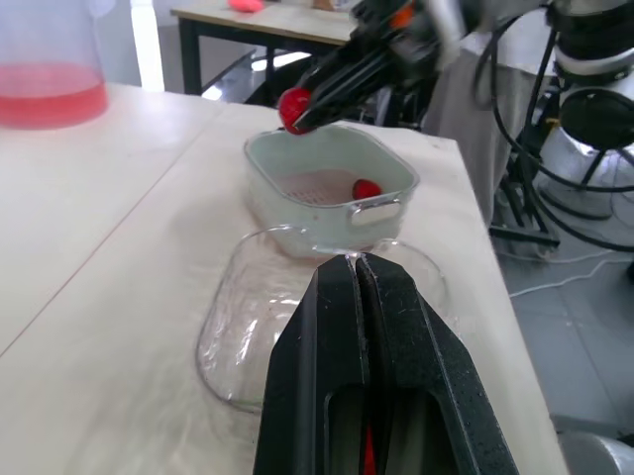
Of the spot at (x=263, y=223) and the spot at (x=376, y=339), nearest the camera position is the spot at (x=376, y=339).
Of the spot at (x=371, y=264) and the spot at (x=346, y=223), nearest the camera position is the spot at (x=371, y=264).
Of the spot at (x=589, y=105) and the spot at (x=350, y=339), nearest the camera position is the spot at (x=350, y=339).
The spot at (x=263, y=223) lies at a distance from the spot at (x=376, y=339) of about 33.9 centimetres.
Measured point to point, the spot at (x=372, y=289) and the spot at (x=346, y=223) are 26.9 centimetres apart.
Looking through the camera, the spot at (x=372, y=289) is about 7.3 centimetres away.
